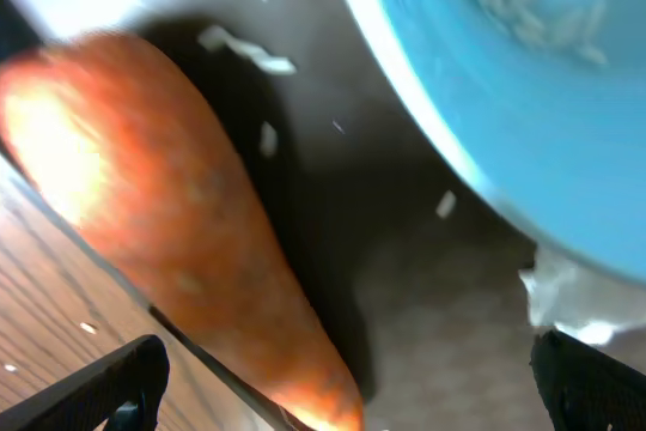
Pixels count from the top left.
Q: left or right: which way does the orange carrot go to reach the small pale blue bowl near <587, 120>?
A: right
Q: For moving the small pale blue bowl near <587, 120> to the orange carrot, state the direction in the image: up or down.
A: down
